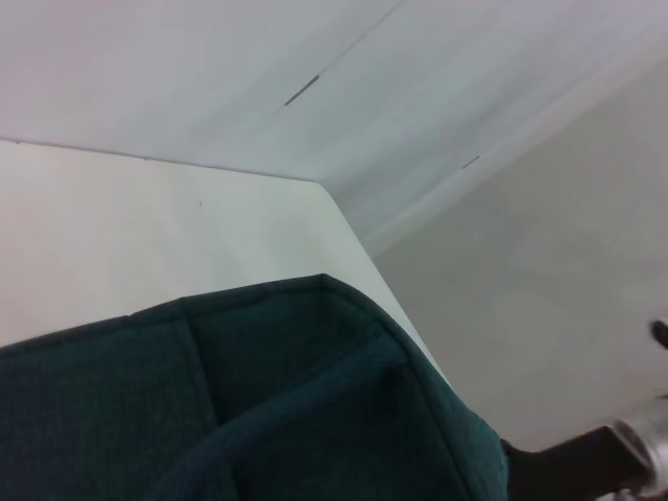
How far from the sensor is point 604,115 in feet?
4.573

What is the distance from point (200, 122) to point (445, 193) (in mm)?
906

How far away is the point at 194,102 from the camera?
518 mm

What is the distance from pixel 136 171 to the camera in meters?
0.546

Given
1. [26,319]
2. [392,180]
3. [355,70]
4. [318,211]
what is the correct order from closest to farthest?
[26,319]
[355,70]
[318,211]
[392,180]

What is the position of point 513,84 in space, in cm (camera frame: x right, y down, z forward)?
(26.1, -23.9, 90.1)

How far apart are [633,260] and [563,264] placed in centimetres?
14.5

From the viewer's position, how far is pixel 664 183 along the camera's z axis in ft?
4.513

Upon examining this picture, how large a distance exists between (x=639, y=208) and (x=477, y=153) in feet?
1.498

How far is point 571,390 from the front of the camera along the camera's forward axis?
1.541 m

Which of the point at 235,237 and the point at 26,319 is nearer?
the point at 26,319

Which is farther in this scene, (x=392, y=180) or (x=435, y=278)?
(x=435, y=278)

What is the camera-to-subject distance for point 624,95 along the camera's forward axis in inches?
54.01

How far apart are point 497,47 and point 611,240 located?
85.0 cm

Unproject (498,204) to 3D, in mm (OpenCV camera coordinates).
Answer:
(405, -117, 1508)

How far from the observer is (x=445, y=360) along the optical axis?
5.363 feet

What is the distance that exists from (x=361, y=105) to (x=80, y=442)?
0.490 meters

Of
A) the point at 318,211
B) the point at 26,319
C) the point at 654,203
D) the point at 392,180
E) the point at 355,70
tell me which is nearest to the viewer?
the point at 26,319

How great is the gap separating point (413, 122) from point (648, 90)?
783 mm

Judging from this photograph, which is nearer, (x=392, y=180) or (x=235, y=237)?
(x=235, y=237)

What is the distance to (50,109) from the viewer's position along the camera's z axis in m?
0.433

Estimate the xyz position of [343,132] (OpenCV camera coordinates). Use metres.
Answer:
(0.019, -0.142, 0.742)

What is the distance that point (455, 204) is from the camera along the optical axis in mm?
1539
